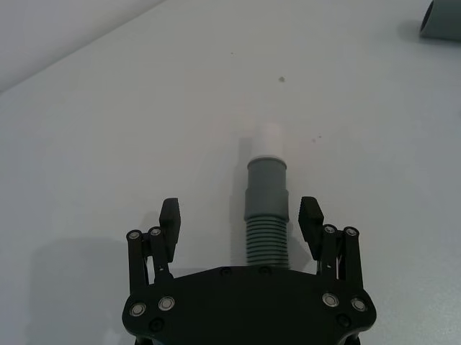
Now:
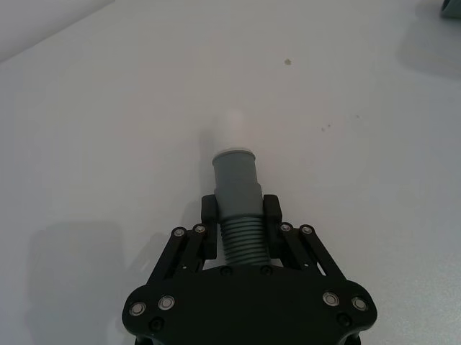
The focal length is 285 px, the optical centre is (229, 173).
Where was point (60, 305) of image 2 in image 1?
[74, 309]
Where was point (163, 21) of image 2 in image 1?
[164, 47]
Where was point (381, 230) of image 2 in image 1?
[365, 235]
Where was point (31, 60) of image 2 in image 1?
[45, 85]
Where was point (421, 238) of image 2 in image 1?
[402, 243]
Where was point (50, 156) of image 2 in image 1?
[64, 173]
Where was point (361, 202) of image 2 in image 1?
[347, 210]
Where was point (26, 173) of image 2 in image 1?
[42, 189]
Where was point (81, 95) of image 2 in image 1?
[90, 116]
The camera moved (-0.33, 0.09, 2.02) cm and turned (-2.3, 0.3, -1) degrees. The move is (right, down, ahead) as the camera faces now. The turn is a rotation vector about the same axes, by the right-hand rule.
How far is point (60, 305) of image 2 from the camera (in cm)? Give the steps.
Match in image 1: (74, 309)
Lens distortion: small
With the camera's turn undone = (74, 309) rotated by (2.3, -0.3, 1) degrees = (73, 293)
Parallax in x = 73 - 60 = 13 px
Pixels from centre = 73 - 229 = -156 px
Depth = (focal length · move right - pixels from centre · move ahead) / parallax = (285 · (-0.33) - (-156) · 2.02) / 13 = (-94.05 - (-315.12)) / 13 = 221.07 / 13 = 17.0 cm
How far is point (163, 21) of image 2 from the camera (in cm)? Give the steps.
Match in image 1: (164, 47)
Lens distortion: small
With the camera's turn undone = (164, 47) rotated by (2.3, -0.3, 1) degrees = (164, 32)
Parallax in y = 32 - 21 = 11 px
Pixels from centre = 32 - 173 = -141 px
Depth = (focal length · move down - pixels from centre · move ahead) / parallax = (285 · 0.09 - (-141) · 2.02) / 11 = (25.65 - (-284.82)) / 11 = 310.47 / 11 = 28.2 cm
